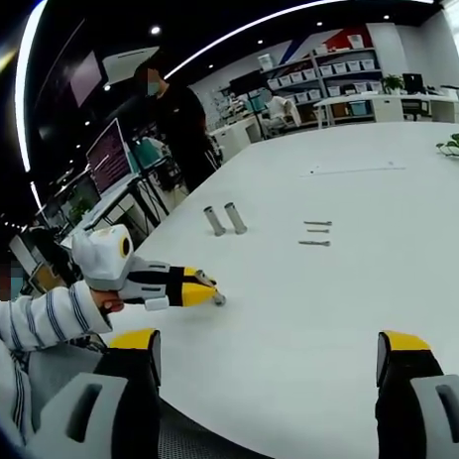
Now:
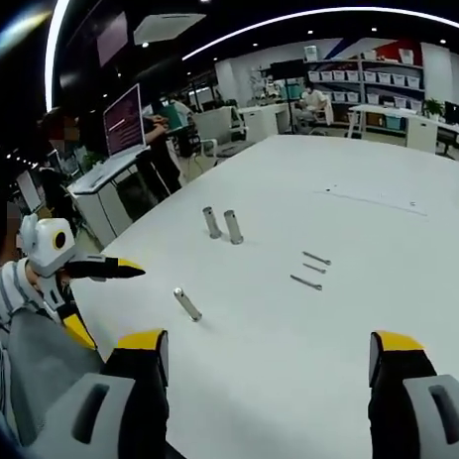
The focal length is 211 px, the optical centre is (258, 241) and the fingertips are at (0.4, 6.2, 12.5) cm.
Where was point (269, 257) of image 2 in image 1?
[274, 234]
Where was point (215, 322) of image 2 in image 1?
[238, 302]
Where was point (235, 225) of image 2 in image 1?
[237, 216]
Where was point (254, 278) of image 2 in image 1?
[265, 253]
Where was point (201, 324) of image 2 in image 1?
[225, 307]
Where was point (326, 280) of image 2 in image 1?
[332, 236]
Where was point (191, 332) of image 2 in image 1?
[216, 318]
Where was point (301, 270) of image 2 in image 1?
[307, 235]
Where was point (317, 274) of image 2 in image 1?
[322, 235]
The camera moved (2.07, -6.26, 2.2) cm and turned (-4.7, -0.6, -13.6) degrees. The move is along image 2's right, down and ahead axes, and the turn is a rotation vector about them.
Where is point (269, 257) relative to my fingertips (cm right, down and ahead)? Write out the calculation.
Match in image 1: (274, 234)
Lens distortion: small
Corrected for the turn = (274, 234) rotated by (4.7, 0.6, 13.6) degrees = (280, 221)
Disparity in y = 221 - 257 = -36 px
Pixels from centre = 221 - 241 = -20 px
Depth = (focal length * move down - pixels from centre * move ahead) / disparity = (211 * (-6.26) - (-20) * 2.2) / (-36) = (-1320.86 - (-44)) / (-36) = -1276.86 / (-36) = 35.5 cm
Right of the camera ≈ 1.7 cm
Down from the camera ≈ 2.7 cm
From the fingertips = (right, down, depth) - fingertips = (1.7, 2.7, 35.5) - (0.4, 6.2, 12.5) = (1.3, -3.5, 23.0) cm
Between the fingers? no
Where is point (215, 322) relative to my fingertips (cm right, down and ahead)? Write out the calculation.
Match in image 1: (238, 302)
Lens distortion: too large to triangulate
Depth ≈ 27.3 cm
Right of the camera ≈ -6.0 cm
Down from the camera ≈ 11.3 cm
From the fingertips = (right, down, depth) - fingertips = (-6.0, 11.3, 27.3) - (0.4, 6.2, 12.5) = (-6.4, 5.1, 14.8) cm
Between the fingers? no
